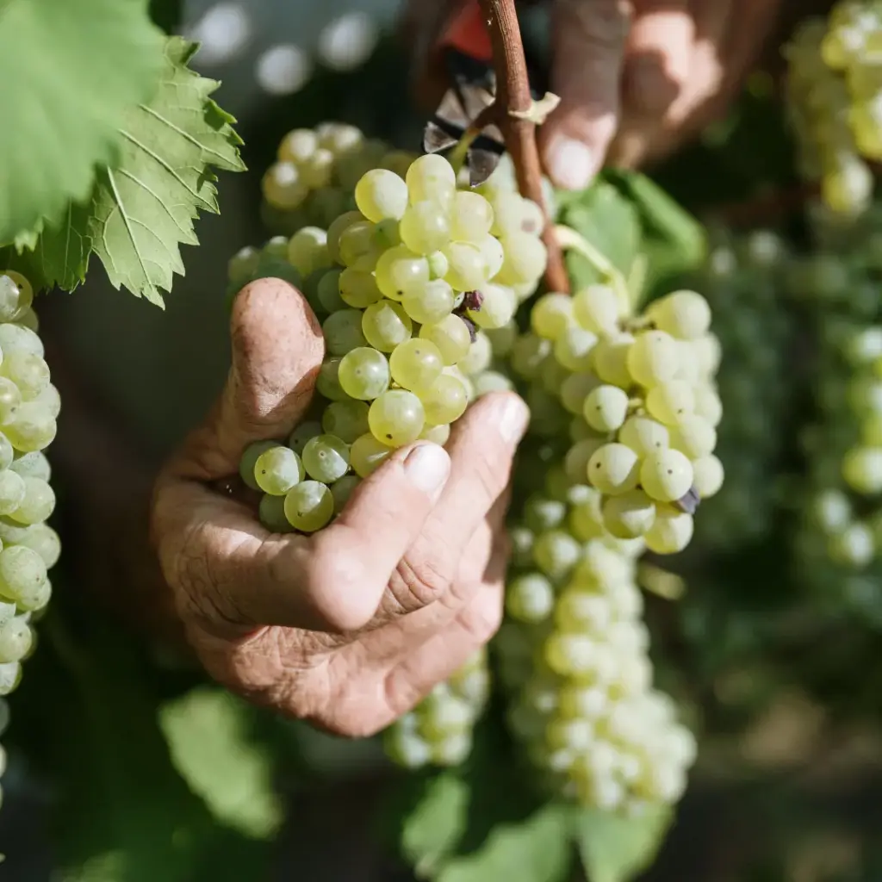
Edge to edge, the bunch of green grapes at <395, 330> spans 77 mm.
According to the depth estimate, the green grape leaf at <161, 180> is 376 mm from the camera.
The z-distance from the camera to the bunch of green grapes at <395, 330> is 370 mm.
